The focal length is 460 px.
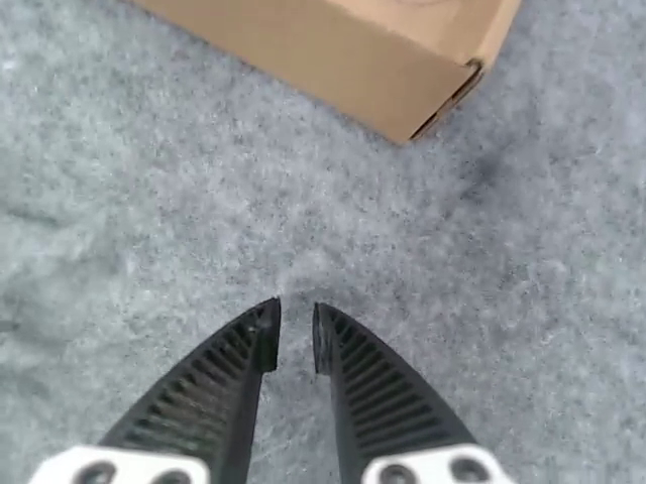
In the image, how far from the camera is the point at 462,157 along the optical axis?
0.565ft

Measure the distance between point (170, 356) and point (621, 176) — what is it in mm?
178

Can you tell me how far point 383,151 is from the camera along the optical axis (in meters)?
0.170

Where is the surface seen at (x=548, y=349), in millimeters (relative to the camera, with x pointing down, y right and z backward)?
(40, 82, -165)

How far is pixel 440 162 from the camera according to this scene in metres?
0.171

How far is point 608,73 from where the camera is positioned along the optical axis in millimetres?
184

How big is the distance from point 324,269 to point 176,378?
71mm

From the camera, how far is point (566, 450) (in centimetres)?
16.0

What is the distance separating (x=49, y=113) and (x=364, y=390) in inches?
5.57

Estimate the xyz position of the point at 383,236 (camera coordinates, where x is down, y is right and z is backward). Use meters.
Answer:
(-0.001, 0.023, -0.165)

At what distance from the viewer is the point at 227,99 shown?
167 millimetres

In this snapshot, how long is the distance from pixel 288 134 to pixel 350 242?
0.046 metres

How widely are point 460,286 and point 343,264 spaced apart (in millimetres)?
43

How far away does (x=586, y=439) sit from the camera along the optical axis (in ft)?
0.529

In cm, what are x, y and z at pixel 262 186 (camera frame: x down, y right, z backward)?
(-1.9, -2.0, -16.3)

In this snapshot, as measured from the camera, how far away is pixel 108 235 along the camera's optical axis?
0.504 ft

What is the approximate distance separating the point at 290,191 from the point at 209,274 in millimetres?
41

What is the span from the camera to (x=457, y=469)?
7.5cm
